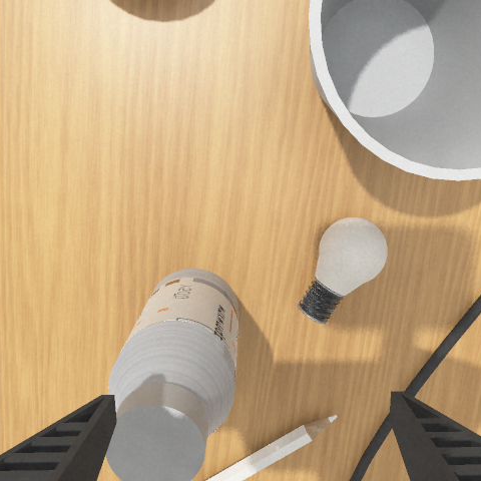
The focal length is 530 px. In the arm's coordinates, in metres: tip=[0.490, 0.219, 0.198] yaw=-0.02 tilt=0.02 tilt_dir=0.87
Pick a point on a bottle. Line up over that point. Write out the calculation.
Bottle: pixel (174, 378)
Where the gripper would land: (251, 267)
Offset right in the picture ≈ -0.025 m
Offset up in the picture ≈ -0.008 m
Picture right, in the arm's axes = (cos(yaw), sin(yaw)) = (cos(-0.02), sin(-0.02)) = (1.000, -0.020)
Picture up, in the arm's axes = (-sin(yaw), cos(yaw)) = (0.020, 1.000)
Move = offset right · picture right + offset up · picture up = -0.025 · (1.000, -0.020) + (-0.008) · (0.020, 1.000) = (-0.025, -0.007) m
New position = tip + move = (0.490, 0.219) + (-0.025, -0.007) = (0.465, 0.212) m
Length of the move = √((-0.025)² + (-0.007)²) = 0.026 m
Lined up already (within 0.02 m)? 0.026 ≥ 0.02, so no
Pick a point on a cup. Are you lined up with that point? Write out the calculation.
Cup: pixel (465, 76)
Where the gripper would land: (251, 267)
Offset right in the picture ≈ 0.085 m
Offset up in the picture ≈ 0.088 m
Picture right, in the arm's axes = (cos(yaw), sin(yaw)) = (cos(-0.02), sin(-0.02)) = (1.000, -0.020)
Picture up, in the arm's axes = (-sin(yaw), cos(yaw)) = (0.020, 1.000)
Move = offset right · picture right + offset up · picture up = 0.085 · (1.000, -0.020) + 0.088 · (0.020, 1.000) = (0.087, 0.086) m
New position = tip + move = (0.490, 0.219) + (0.087, 0.086) = (0.577, 0.305) m
Length of the move = √(0.087² + 0.086²) = 0.122 m
Lined up (within 0.02 m)? 0.122 ≥ 0.02, so no
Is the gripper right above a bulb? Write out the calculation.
Bulb: pixel (344, 265)
Where the gripper would land: (251, 267)
Offset right in the picture ≈ 0.041 m
Offset up in the picture ≈ 0.009 m
Picture right, in the arm's axes = (cos(yaw), sin(yaw)) = (cos(-0.02), sin(-0.02)) = (1.000, -0.020)
Picture up, in the arm's axes = (-sin(yaw), cos(yaw)) = (0.020, 1.000)
Move = offset right · picture right + offset up · picture up = 0.041 · (1.000, -0.020) + 0.009 · (0.020, 1.000) = (0.041, 0.008) m
New position = tip + move = (0.490, 0.219) + (0.041, 0.008) = (0.531, 0.227) m
Length of the move = √(0.041² + 0.008²) = 0.042 m
Lined up (within 0.02 m)? 0.042 ≥ 0.02, so no
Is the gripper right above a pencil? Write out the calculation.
Pencil: pixel (274, 451)
Where the gripper would land: (251, 267)
Offset right in the picture ≈ 0.010 m
Offset up in the picture ≈ -0.099 m
Picture right, in the arm's axes = (cos(yaw), sin(yaw)) = (cos(-0.02), sin(-0.02)) = (1.000, -0.020)
Picture up, in the arm's axes = (-sin(yaw), cos(yaw)) = (0.020, 1.000)
Move = offset right · picture right + offset up · picture up = 0.010 · (1.000, -0.020) + (-0.099) · (0.020, 1.000) = (0.008, -0.099) m
New position = tip + move = (0.490, 0.219) + (0.008, -0.099) = (0.498, 0.120) m
Length of the move = √(0.008² + (-0.099)²) = 0.099 m
Lined up (within 0.02 m)? 0.099 ≥ 0.02, so no
